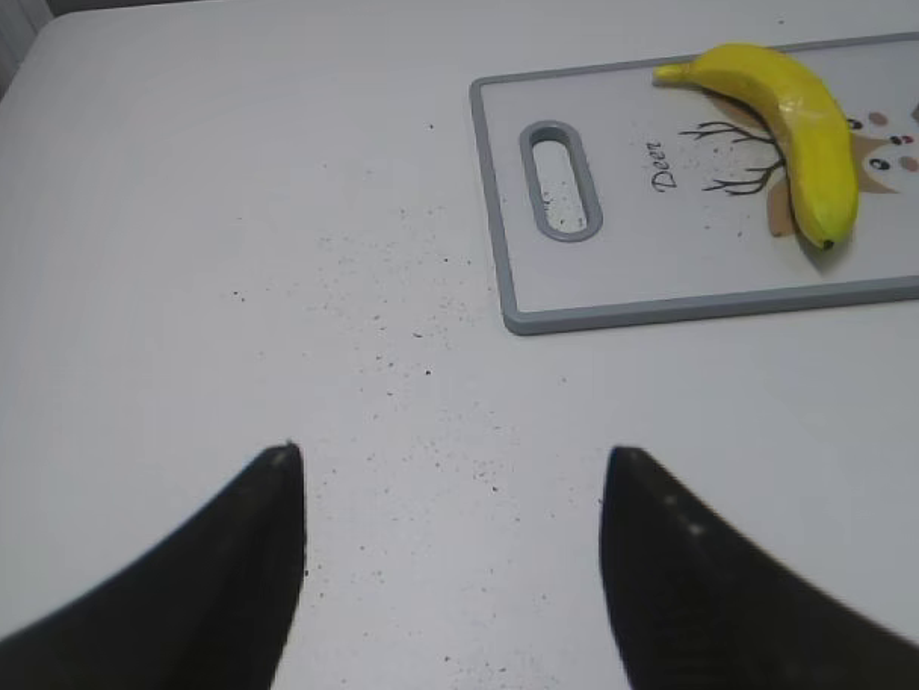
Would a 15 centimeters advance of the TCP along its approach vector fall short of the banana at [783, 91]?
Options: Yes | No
Yes

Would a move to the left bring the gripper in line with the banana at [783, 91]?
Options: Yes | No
No

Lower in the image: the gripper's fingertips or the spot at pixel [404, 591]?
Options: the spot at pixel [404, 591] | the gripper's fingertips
the spot at pixel [404, 591]

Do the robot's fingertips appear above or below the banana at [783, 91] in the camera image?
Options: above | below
below

